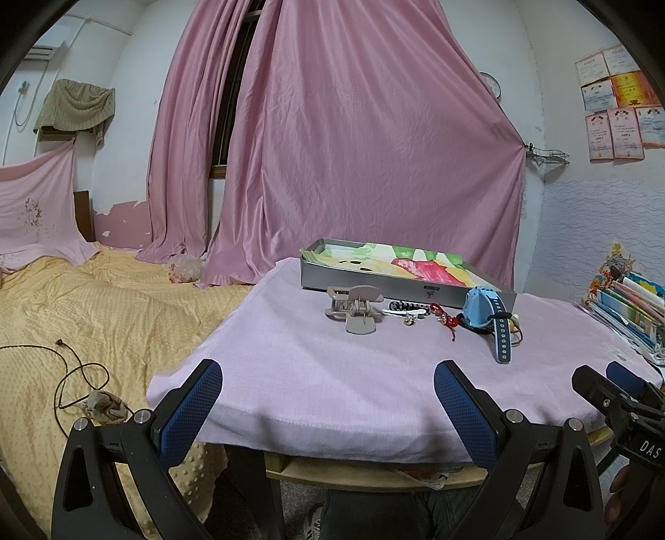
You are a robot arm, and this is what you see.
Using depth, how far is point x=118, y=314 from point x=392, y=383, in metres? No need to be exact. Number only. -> 0.89
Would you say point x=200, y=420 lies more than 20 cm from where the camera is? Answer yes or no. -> no
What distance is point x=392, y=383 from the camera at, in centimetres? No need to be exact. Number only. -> 18
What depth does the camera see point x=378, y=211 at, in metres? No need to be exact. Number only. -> 1.14
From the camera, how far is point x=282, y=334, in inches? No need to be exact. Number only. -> 9
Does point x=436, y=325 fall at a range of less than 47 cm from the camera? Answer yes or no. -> yes
